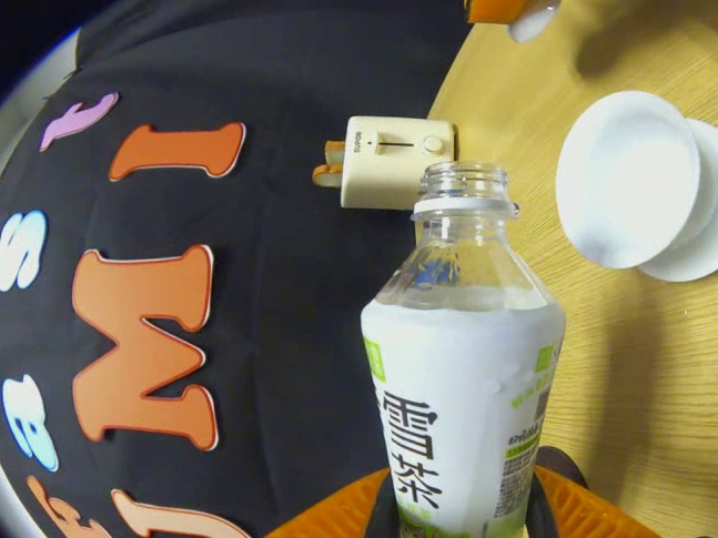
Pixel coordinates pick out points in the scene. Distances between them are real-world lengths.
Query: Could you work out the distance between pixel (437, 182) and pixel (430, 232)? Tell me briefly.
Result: Roughly 1.5 cm.
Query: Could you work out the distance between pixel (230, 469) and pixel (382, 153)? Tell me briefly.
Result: Roughly 54.9 cm.
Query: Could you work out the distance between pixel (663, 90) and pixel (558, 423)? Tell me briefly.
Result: Roughly 24.2 cm.
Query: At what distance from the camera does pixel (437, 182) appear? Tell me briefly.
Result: Looks like 9.0 cm.
